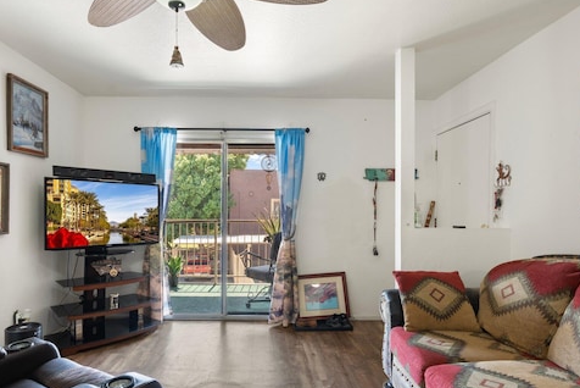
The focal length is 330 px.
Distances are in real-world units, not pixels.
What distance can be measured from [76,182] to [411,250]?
9.47ft

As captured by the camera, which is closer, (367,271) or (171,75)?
(171,75)

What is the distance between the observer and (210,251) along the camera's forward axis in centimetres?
434

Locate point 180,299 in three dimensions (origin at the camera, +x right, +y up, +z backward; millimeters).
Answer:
(-1443, -1392, -4230)

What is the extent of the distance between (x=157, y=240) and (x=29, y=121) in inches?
60.9

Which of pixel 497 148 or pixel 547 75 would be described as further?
pixel 497 148

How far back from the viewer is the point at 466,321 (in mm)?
2096

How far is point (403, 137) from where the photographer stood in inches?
106

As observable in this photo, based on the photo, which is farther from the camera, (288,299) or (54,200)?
(288,299)

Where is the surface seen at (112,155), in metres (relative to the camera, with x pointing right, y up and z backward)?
(-2.00, 0.43, -3.62)

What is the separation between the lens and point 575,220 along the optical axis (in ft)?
7.35

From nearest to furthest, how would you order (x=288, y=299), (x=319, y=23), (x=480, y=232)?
(x=319, y=23), (x=480, y=232), (x=288, y=299)

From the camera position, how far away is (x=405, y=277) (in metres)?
2.23

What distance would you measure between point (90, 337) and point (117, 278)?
541 mm

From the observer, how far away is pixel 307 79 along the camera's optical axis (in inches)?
129

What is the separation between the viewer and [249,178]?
13.1ft

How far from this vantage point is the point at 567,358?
1.60m

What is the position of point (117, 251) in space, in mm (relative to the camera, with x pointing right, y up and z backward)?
(-1689, -568, -3110)

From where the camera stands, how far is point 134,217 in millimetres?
3176

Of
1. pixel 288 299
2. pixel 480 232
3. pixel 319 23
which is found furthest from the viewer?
pixel 288 299

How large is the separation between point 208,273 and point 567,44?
417cm

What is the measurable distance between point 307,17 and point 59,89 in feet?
8.48

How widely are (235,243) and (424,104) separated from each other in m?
2.83
